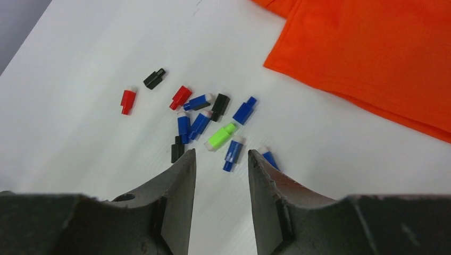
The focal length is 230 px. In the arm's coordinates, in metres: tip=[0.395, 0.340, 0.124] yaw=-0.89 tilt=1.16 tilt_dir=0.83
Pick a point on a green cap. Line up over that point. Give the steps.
Green cap: at (218, 139)
Going straight down, the gripper lands at: (256, 167)
Error right in the picture ≈ -0.041 m
Error up in the picture ≈ 0.032 m
Picture right, in the arm's axes = (cos(yaw), sin(yaw)) = (cos(-0.89), sin(-0.89)) = (0.629, -0.777)
Picture up, in the arm's axes = (-sin(yaw), cos(yaw)) = (0.777, 0.629)
Move = error right * picture right + error up * picture up = -0.041 * (0.629, -0.777) + 0.032 * (0.777, 0.629) = (-0.001, 0.052) m
New position = tip + move = (0.395, 0.340) + (-0.001, 0.052) = (0.394, 0.392) m
Length of the move = sqrt((-0.001)^2 + 0.052^2) = 0.052 m
Already lined up (within 0.02 m)? 0.052 >= 0.02, so no
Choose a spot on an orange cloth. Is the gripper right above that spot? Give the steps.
Orange cloth: at (364, 49)
Going straight down, the gripper lands at: (256, 167)
Error right in the picture ≈ 0.113 m
Error up in the picture ≈ 0.106 m
Picture right, in the arm's axes = (cos(yaw), sin(yaw)) = (cos(-0.89), sin(-0.89)) = (0.629, -0.777)
Picture up, in the arm's axes = (-sin(yaw), cos(yaw)) = (0.777, 0.629)
Move = error right * picture right + error up * picture up = 0.113 * (0.629, -0.777) + 0.106 * (0.777, 0.629) = (0.153, -0.021) m
New position = tip + move = (0.395, 0.340) + (0.153, -0.021) = (0.548, 0.319) m
Length of the move = sqrt(0.153^2 + (-0.021)^2) = 0.154 m
Lined up (within 0.02 m)? 0.154 >= 0.02, so no
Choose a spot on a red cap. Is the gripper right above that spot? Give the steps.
Red cap: at (183, 93)
Going straight down, the gripper lands at: (256, 167)
Error right in the picture ≈ -0.088 m
Error up in the picture ≈ 0.095 m
Picture right, in the arm's axes = (cos(yaw), sin(yaw)) = (cos(-0.89), sin(-0.89)) = (0.629, -0.777)
Picture up, in the arm's axes = (-sin(yaw), cos(yaw)) = (0.777, 0.629)
Move = error right * picture right + error up * picture up = -0.088 * (0.629, -0.777) + 0.095 * (0.777, 0.629) = (0.018, 0.128) m
New position = tip + move = (0.395, 0.340) + (0.018, 0.128) = (0.413, 0.468) m
Length of the move = sqrt(0.018^2 + 0.128^2) = 0.129 m
Lined up (within 0.02 m)? 0.129 >= 0.02, so no
